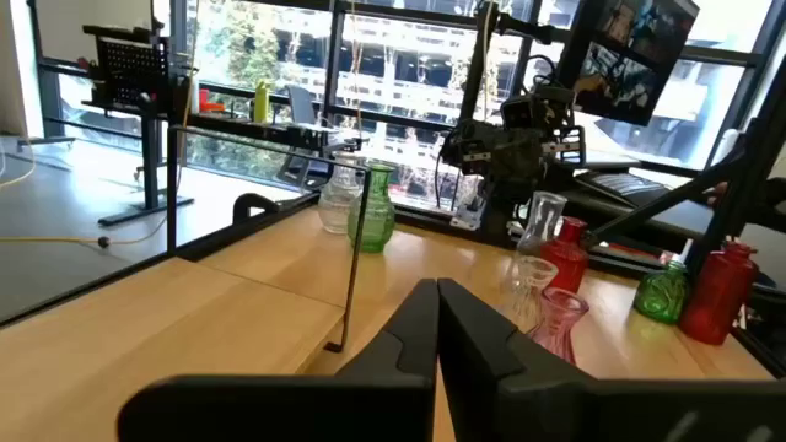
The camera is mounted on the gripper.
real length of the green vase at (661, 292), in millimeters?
Maybe 87mm.

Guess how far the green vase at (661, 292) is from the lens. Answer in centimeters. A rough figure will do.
Close to 56cm.

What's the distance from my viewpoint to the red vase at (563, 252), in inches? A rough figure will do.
It's roughly 20in from the lens.

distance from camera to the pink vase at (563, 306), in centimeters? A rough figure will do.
Close to 32cm.

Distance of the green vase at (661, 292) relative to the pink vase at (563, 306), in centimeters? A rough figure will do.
Estimated: 35cm.

